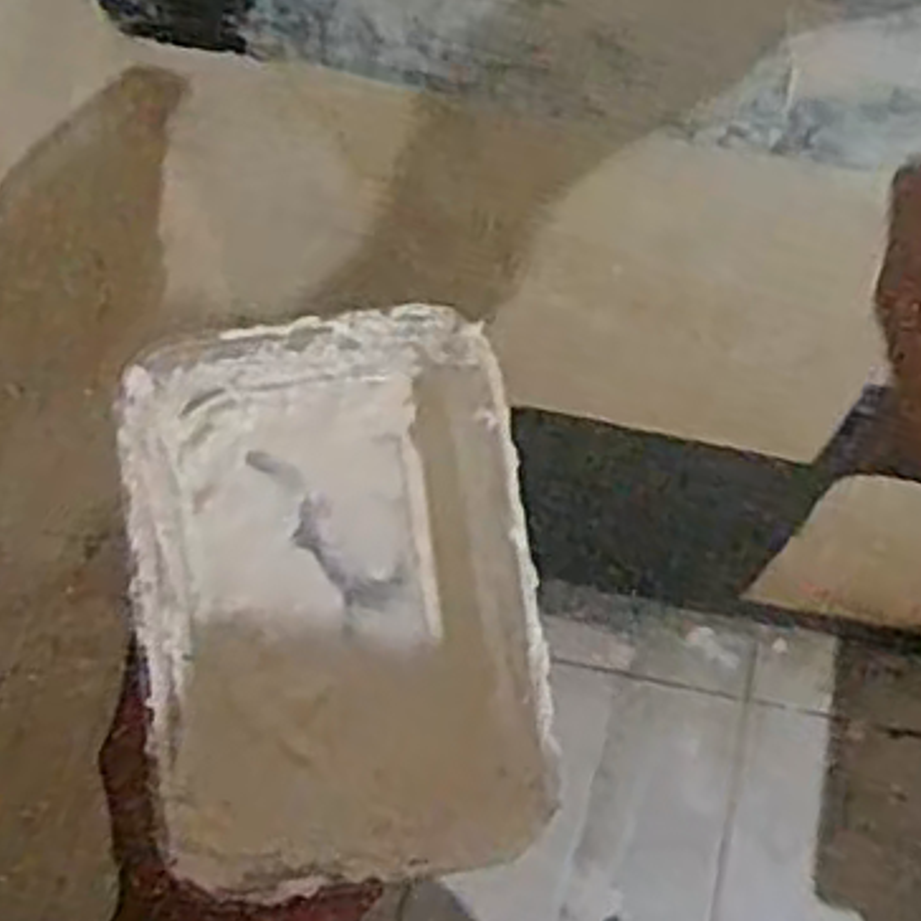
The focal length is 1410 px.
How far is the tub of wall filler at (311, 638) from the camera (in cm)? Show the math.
Opposite edges: (300, 318), (375, 881)
Real size ≈ 17.6 cm
Size in pixels = √((375 - 300)² + (881 - 318)²) = 568 px
Distance from the camera = focal length · real size / size in pixels = 1410 · 17.6 / 568 = 43.7 cm
